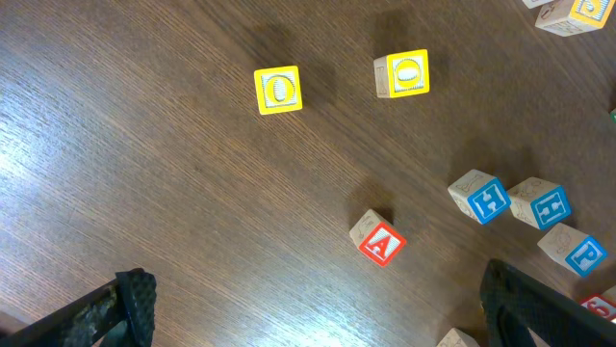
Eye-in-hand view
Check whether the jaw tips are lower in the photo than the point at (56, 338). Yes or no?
No.
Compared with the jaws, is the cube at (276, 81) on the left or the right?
Left.
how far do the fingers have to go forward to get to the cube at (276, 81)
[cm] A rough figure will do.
15 centimeters.
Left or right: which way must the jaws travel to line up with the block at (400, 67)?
Right.
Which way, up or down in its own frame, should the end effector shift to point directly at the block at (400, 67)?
Up.
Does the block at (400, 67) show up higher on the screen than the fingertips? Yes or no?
Yes.
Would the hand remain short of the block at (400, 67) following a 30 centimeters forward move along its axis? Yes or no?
No.
